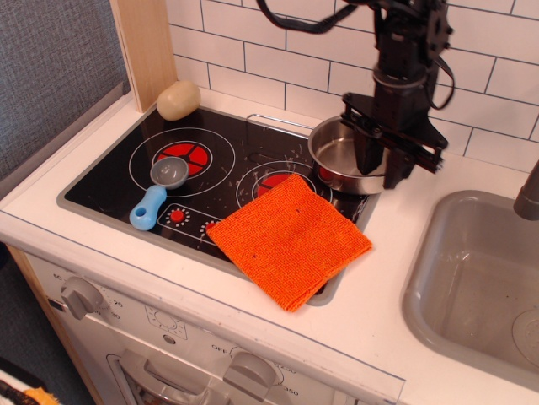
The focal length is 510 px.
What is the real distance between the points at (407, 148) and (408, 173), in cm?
4.6
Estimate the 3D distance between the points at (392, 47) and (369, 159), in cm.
11.9
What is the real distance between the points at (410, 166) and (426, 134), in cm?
5.0
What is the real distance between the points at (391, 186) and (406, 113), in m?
0.073
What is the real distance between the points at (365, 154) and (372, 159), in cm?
1.8
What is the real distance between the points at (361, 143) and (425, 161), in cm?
5.9
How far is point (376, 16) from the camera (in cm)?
36.1
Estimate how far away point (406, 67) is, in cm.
36.8
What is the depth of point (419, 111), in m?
0.417
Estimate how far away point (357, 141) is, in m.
0.447
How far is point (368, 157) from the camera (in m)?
0.456
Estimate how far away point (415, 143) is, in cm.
41.5
